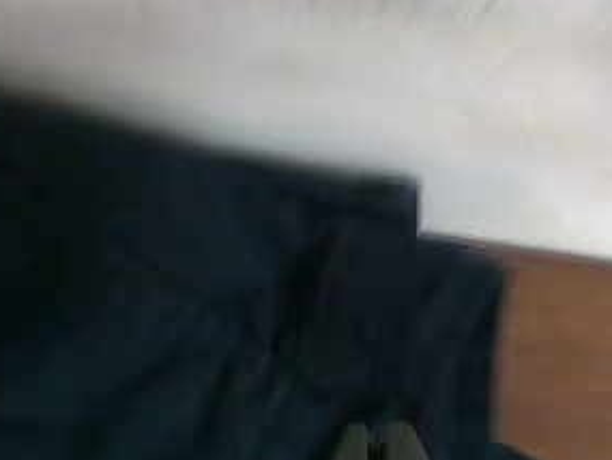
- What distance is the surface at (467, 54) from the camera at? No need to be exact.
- Roughly 6 inches
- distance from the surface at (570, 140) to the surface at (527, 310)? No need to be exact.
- Roughly 4 inches
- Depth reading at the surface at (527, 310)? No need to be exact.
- Roughly 10 inches
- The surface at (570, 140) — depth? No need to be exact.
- Roughly 8 inches
